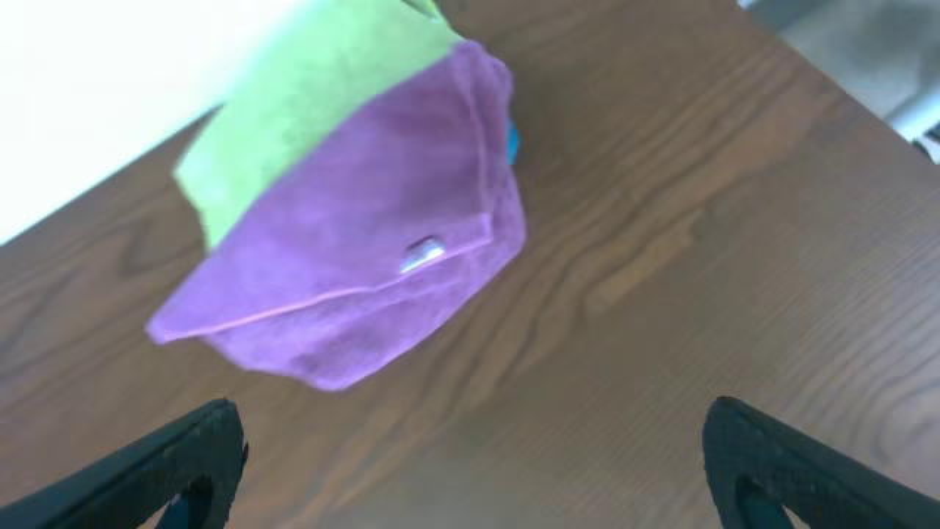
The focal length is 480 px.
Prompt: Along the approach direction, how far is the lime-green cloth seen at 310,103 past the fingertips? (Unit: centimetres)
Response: It's 29.4 cm.

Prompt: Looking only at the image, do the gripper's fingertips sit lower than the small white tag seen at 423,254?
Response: Yes.

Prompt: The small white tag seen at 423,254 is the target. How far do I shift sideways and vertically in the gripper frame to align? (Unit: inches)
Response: Move 1.1 in to the left and 2.1 in down.

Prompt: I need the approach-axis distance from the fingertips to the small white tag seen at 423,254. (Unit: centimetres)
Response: About 21.2 cm, forward only.

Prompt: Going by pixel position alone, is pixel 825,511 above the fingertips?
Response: No.

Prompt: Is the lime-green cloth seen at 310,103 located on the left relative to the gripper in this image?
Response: Yes

